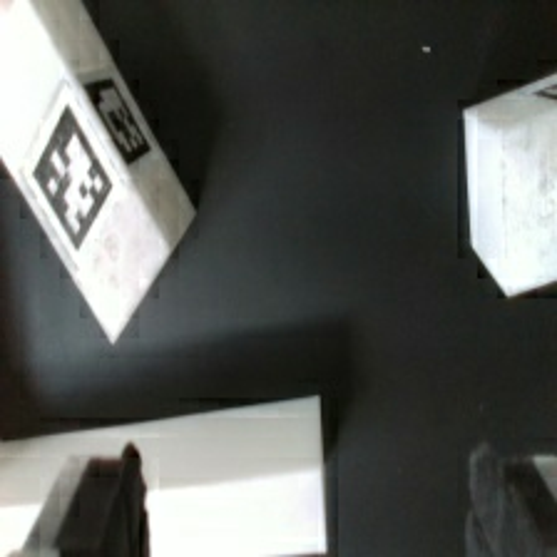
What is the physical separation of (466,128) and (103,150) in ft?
0.41

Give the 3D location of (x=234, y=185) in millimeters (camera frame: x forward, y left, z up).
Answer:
(156, 19, 20)

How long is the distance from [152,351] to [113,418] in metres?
0.03

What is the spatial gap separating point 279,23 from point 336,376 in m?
0.08

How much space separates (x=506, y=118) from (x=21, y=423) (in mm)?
212

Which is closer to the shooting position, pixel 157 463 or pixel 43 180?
pixel 43 180

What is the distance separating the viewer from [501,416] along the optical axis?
0.17 meters

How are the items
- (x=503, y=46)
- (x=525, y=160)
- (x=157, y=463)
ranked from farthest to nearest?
1. (x=157, y=463)
2. (x=503, y=46)
3. (x=525, y=160)

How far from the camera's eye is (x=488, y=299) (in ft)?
0.52

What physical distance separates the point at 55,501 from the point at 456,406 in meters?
0.15

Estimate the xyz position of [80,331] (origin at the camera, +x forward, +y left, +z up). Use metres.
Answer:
(0.173, 0.088, -0.014)

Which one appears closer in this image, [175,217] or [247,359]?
[175,217]

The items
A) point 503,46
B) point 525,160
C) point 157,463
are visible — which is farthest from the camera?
point 157,463

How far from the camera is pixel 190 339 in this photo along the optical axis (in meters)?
0.17

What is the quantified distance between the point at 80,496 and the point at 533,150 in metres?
0.13

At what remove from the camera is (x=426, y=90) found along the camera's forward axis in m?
0.14

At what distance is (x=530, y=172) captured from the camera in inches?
4.61

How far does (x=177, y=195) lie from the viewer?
0.15 meters

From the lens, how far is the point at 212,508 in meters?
0.15

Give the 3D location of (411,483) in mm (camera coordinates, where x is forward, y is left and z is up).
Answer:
(175, -57, -52)

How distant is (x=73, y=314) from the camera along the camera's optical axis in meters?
0.17

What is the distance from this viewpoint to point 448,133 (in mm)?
146

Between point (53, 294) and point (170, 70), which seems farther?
point (53, 294)
